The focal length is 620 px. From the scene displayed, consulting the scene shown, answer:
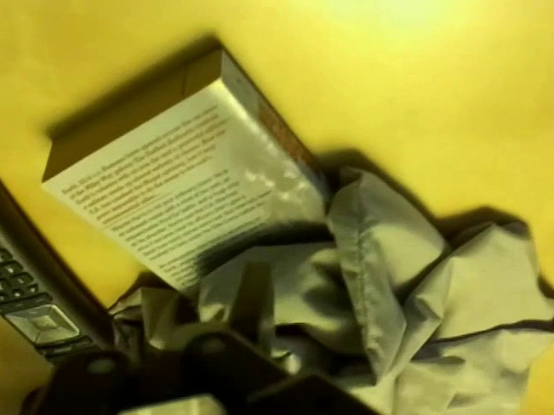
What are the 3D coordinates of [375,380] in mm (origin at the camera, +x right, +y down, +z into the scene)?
(52, 91, 322)

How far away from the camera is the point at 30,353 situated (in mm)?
451

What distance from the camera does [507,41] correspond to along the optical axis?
0.285 meters

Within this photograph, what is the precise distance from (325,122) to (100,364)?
22.5cm

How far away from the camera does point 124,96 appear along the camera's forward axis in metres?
0.304

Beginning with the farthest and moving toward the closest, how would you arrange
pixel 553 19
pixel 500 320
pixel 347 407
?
pixel 500 320
pixel 553 19
pixel 347 407

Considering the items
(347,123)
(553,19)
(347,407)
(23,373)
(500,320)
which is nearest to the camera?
(347,407)

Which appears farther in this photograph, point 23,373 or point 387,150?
point 23,373

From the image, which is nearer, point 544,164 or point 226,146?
point 226,146

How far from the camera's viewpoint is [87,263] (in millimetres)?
384

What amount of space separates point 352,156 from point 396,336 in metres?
0.096

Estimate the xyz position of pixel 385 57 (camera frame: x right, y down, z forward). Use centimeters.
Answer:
(5.1, -7.0, 29.0)

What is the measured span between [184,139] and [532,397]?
0.401 meters

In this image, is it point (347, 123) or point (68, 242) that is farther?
point (68, 242)

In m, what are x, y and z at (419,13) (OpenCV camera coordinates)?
(0.063, -0.086, 0.275)

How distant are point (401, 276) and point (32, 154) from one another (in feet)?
0.661

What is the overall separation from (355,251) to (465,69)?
102 mm

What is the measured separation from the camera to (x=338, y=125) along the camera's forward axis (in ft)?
1.038

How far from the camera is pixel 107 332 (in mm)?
407

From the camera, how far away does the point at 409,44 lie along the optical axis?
0.285 m

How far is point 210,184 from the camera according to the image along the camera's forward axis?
303 mm

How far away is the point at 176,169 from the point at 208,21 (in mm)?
69

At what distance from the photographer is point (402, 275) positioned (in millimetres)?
333
